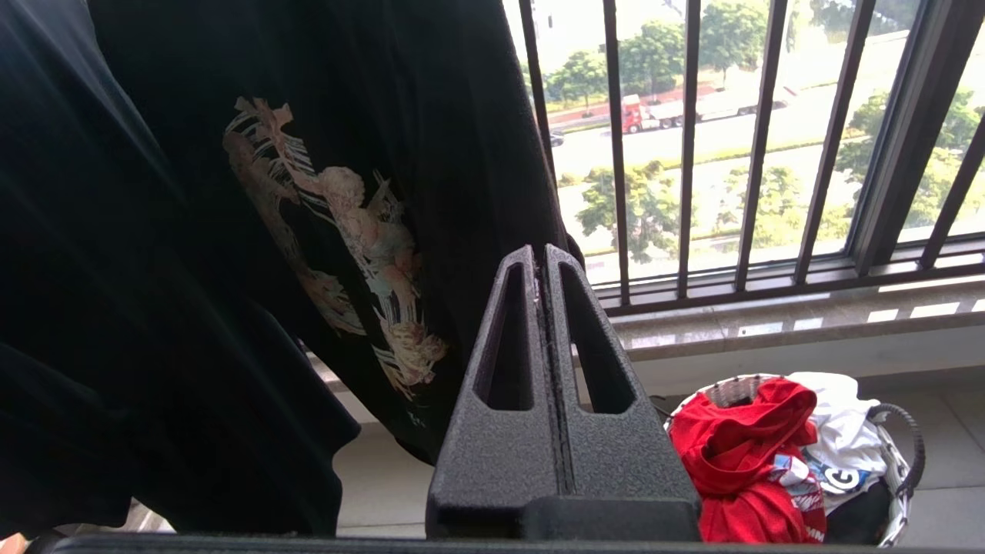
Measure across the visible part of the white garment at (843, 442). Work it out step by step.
Real size ≈ 21.0 cm
Edge pixels: (830, 373), (854, 495)
Apparent size = √((854 - 830)² + (495 - 373)²) = 124 px
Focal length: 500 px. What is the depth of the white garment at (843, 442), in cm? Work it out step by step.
Distance = focal length × real size / apparent size = 500 × 21.0 / 124 = 84.7 cm
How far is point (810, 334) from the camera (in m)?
1.084
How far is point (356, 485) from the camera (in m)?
1.350
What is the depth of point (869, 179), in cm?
100.0
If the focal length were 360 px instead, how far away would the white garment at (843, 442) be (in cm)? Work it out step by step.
Distance = focal length × real size / apparent size = 360 × 21.0 / 124 = 61.0 cm
